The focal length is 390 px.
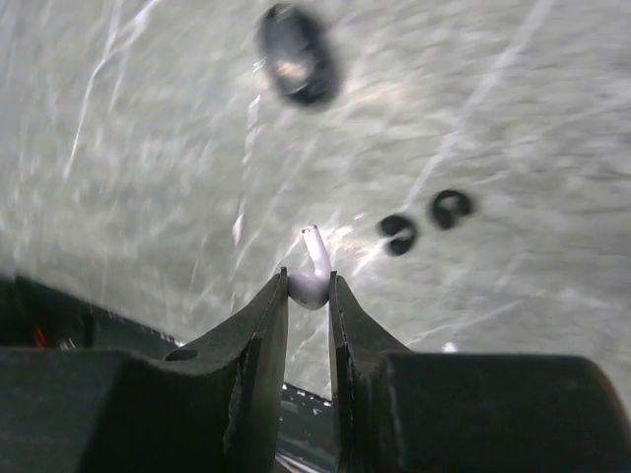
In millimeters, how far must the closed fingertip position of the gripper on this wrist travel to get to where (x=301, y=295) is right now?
10

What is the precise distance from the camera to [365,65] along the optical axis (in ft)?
0.819

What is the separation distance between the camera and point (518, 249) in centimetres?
23.5

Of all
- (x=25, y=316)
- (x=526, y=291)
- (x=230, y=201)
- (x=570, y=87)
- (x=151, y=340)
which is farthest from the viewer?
(x=25, y=316)

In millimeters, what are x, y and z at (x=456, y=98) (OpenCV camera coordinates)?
(81, -82, 233)

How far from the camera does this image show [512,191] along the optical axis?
0.231 m

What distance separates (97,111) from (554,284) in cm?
38.1

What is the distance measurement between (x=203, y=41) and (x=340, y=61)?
4.37 inches

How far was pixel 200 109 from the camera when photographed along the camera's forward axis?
30.0cm

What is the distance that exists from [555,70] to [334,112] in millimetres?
131

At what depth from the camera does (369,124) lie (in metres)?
0.255

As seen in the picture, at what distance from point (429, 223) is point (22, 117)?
0.397 meters

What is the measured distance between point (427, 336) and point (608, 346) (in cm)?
10.5

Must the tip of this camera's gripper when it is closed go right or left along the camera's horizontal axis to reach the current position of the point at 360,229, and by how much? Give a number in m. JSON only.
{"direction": "right", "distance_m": 0.031}

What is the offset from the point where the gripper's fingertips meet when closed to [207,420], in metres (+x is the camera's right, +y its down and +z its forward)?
(-0.011, 0.007, -0.096)

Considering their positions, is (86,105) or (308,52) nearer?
(308,52)

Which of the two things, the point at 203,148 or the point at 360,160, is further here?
the point at 203,148

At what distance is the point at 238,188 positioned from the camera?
0.981 feet

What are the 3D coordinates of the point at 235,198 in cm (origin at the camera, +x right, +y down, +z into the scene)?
(-6.8, -2.8, 30.2)

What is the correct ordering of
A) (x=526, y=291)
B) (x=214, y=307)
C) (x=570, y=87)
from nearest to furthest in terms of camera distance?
(x=570, y=87), (x=526, y=291), (x=214, y=307)

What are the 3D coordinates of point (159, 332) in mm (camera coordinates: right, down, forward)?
(-150, 90, 355)

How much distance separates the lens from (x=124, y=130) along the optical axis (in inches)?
13.00

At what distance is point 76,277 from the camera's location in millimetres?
384

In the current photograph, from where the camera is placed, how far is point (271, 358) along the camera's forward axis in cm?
9.0

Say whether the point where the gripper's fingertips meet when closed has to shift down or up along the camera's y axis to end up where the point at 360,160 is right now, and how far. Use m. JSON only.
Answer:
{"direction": "up", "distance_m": 0.068}

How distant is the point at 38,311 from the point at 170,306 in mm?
170

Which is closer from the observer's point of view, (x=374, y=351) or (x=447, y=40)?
(x=374, y=351)
